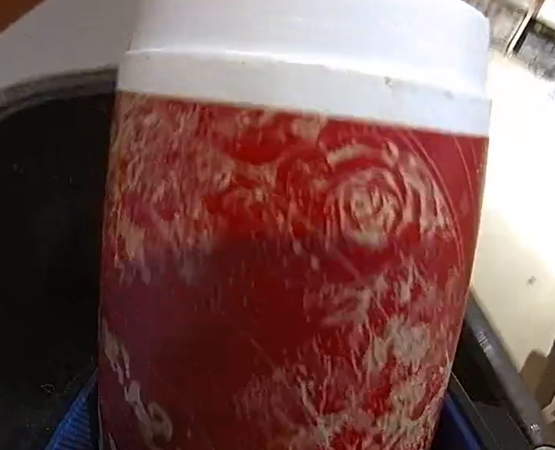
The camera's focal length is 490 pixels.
**Question:** Estimate the distance from the camera to the point at (553, 122). Tell me briefly.
**Answer:** Its depth is about 1448 mm.

**Question:** does the point at (305, 68) sit further than 30 mm away from the lens
**Answer:** Yes.

**Question:** the point at (219, 174) or the point at (63, 411) nearer to camera
Tell me briefly.
**Answer:** The point at (219, 174).

**Question:** Give me the direct distance from the point at (160, 161) to the point at (305, 68). Tell me briefly.
**Answer:** 25 mm or so.

**Question:** What depth does the camera see the point at (160, 161) at? Tell me briefly.
**Answer:** Maybe 70 mm.

